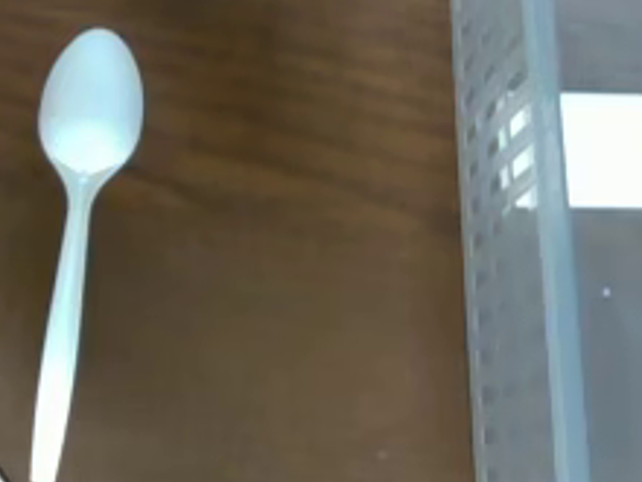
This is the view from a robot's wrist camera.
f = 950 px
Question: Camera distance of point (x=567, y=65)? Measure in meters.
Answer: about 0.392 m

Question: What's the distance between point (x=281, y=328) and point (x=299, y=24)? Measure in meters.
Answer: about 0.118 m

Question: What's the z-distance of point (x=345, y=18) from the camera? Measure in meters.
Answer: about 0.379 m

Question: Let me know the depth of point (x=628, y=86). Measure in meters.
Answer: about 0.396 m

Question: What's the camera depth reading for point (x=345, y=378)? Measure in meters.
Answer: about 0.340 m

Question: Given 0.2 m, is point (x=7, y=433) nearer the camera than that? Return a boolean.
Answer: false

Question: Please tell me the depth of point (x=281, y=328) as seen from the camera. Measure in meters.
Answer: about 0.339 m

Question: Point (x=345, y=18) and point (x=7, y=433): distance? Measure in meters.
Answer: about 0.201 m

